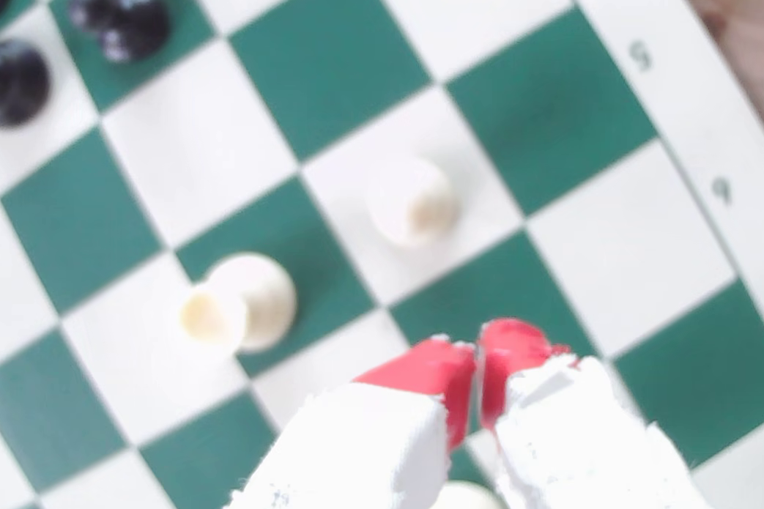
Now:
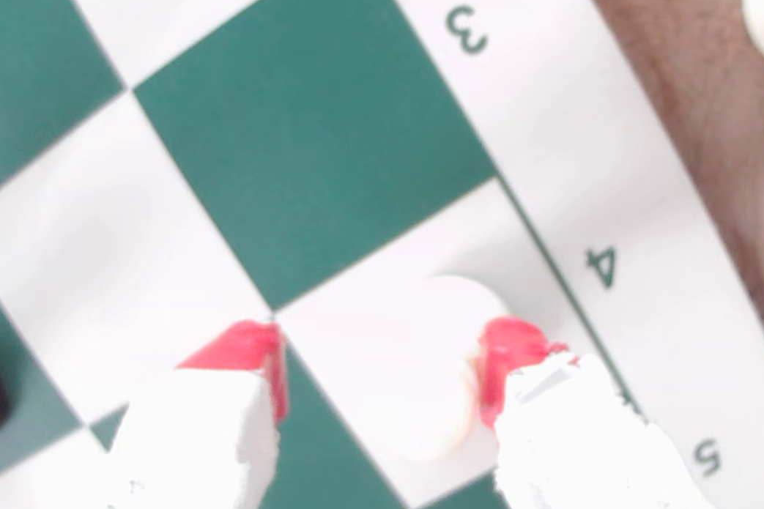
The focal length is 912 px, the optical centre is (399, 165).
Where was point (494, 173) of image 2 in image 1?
out of view
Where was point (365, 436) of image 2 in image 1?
[407, 29]
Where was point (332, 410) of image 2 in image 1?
[387, 11]
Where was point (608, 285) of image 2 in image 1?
out of view
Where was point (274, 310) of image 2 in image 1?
out of view
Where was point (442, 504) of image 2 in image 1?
[457, 80]
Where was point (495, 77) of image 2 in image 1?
out of view
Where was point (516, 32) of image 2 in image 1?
out of view
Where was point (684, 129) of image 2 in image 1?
out of view
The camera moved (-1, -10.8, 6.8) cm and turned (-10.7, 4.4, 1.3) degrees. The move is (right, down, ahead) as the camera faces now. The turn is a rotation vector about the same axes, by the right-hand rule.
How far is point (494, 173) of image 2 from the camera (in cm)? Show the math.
Same point in image 1: out of view, so can't triangulate
Depth ~ 12.1 cm
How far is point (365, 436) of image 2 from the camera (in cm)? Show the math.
Same point in image 1: (407, 29)
Lens distortion: too large to triangulate
Depth ~ 12.8 cm
